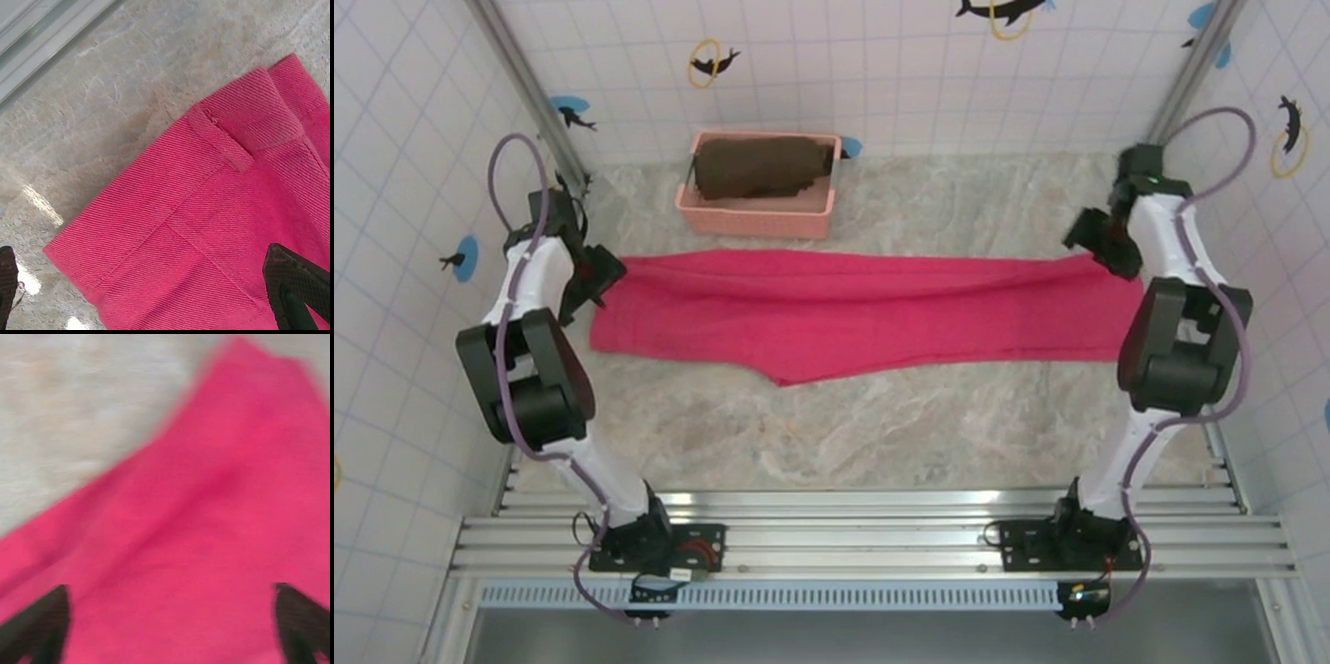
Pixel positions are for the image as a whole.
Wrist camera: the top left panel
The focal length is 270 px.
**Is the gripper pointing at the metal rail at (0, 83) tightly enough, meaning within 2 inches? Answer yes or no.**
no

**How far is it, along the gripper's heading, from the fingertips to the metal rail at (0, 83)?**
4.9 inches

